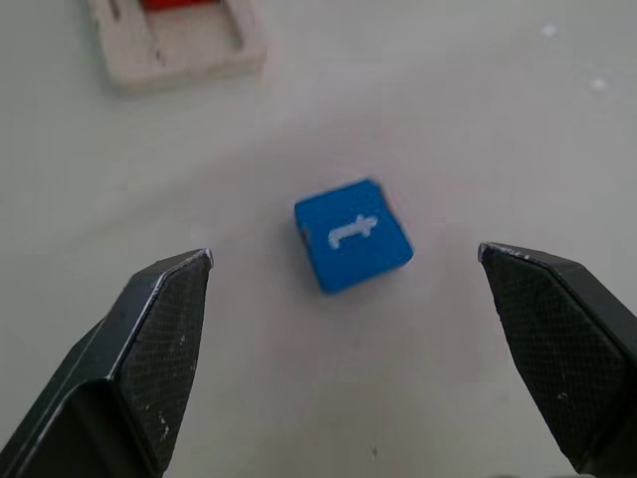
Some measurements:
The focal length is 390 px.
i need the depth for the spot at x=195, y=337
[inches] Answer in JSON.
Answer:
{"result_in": 3.4}
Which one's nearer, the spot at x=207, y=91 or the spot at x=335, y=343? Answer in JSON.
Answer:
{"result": "spot at x=335, y=343"}
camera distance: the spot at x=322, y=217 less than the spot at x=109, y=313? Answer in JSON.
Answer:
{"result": false}
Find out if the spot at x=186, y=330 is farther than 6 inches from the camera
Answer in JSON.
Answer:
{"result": false}
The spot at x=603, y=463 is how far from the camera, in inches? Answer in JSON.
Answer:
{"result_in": 2.5}
